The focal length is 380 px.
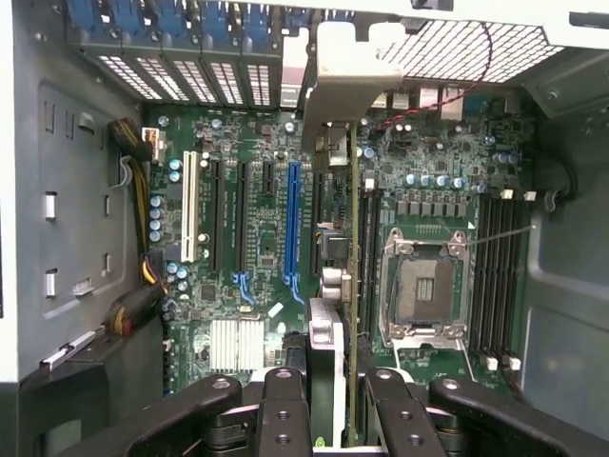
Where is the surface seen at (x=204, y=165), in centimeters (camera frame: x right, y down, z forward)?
(-7.8, -5.3, 29.3)

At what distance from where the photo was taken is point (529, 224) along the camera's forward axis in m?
0.33

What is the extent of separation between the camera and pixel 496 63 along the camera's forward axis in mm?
242

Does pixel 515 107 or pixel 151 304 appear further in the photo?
pixel 515 107

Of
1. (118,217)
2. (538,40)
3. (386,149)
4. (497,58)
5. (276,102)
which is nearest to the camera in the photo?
(538,40)

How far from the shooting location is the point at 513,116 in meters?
0.32

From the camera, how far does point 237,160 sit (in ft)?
1.00

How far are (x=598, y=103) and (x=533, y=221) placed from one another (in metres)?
0.12

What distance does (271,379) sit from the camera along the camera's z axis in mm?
106

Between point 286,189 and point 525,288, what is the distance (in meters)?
0.23

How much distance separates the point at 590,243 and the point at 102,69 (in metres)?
0.35

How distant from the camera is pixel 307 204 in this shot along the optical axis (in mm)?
308

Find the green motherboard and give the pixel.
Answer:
[257,238]

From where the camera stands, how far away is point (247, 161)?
304mm

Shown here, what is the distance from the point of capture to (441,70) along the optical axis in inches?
10.19

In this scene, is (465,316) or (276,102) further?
(465,316)

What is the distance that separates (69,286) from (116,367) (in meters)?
0.05

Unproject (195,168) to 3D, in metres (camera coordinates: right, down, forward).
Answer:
(-0.083, -0.050, 0.289)

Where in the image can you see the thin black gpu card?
(353, 238)
